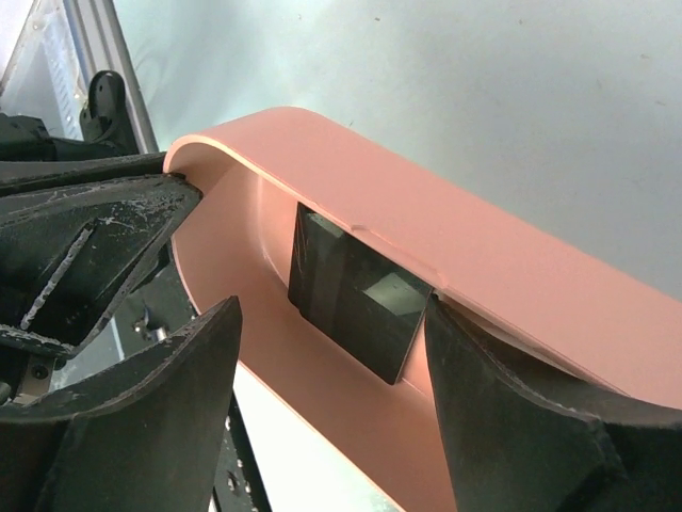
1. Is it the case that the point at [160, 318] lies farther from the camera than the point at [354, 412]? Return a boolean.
true
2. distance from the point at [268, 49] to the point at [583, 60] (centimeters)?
around 19.5 centimetres
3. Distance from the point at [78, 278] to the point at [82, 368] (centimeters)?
around 37.1 centimetres
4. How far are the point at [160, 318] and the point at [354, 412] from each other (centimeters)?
around 25.9 centimetres
